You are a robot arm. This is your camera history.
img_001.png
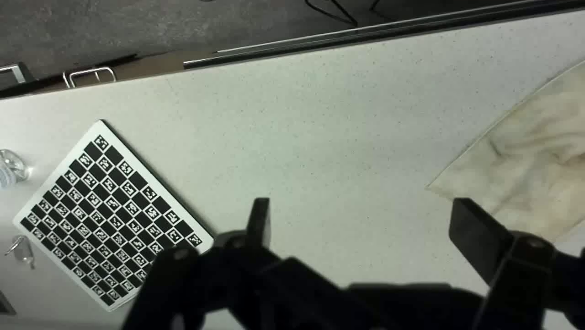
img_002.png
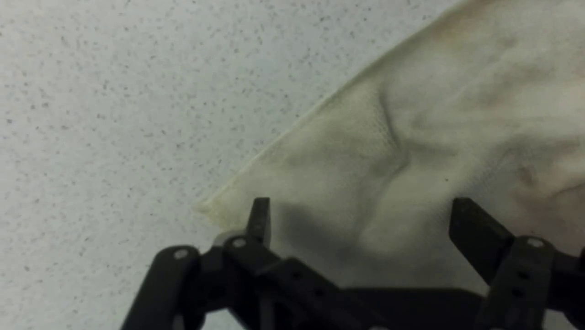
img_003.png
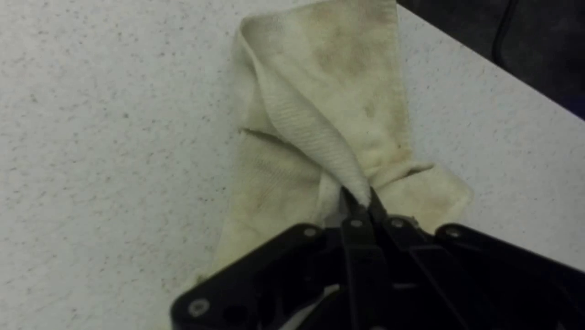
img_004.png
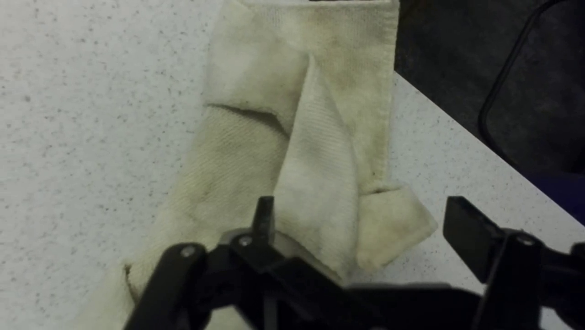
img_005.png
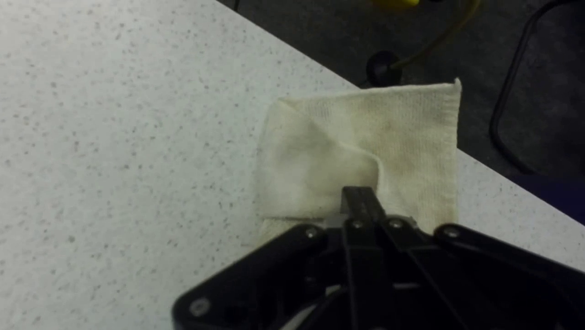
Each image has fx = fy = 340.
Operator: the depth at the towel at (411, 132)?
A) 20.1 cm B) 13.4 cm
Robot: A)
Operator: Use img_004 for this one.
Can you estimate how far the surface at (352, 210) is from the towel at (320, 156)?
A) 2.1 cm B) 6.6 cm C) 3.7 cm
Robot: C)
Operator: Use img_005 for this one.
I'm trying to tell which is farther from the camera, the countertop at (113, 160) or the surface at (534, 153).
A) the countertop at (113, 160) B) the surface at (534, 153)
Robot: B)
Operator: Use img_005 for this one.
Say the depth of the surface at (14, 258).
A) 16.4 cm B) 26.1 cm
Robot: A)
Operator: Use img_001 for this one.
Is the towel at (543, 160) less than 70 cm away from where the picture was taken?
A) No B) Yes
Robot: B)
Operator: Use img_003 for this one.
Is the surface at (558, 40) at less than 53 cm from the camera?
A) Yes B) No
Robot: B)
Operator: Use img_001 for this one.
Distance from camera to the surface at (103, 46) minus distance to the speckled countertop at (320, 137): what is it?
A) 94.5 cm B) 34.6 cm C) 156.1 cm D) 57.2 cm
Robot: A)
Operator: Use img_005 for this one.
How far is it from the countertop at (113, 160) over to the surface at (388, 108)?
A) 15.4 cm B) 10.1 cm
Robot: A)
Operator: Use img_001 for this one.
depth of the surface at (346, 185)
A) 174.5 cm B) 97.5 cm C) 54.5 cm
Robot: C)
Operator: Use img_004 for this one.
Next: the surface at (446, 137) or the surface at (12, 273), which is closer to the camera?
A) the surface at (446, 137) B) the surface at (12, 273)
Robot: B)
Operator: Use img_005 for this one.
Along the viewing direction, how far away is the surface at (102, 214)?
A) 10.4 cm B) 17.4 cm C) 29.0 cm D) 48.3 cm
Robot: B)
